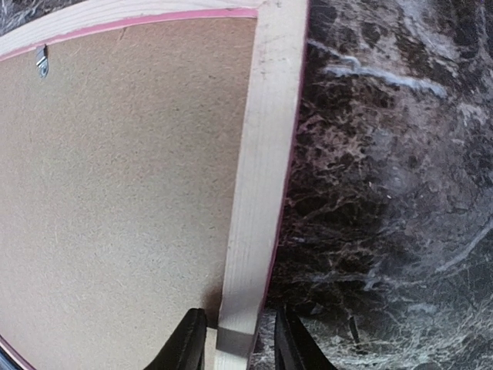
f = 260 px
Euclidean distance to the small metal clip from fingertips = 0.163 m
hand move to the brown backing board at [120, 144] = 0.049 m left, 0.059 m up and 0.035 m forward
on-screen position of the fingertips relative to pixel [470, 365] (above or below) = above
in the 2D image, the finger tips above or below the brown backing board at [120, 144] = below
